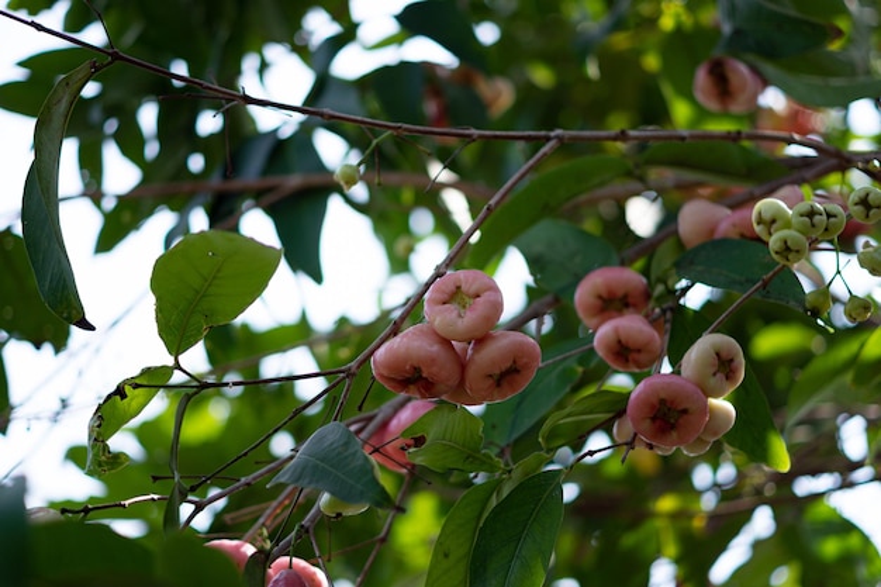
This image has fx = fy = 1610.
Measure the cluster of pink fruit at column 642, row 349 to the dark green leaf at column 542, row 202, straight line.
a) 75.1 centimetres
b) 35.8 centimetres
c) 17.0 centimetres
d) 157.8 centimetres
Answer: c
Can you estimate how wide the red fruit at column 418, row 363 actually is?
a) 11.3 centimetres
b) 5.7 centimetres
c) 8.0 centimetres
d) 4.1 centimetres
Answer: d
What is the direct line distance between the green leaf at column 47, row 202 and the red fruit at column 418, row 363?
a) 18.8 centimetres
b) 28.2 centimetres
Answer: a
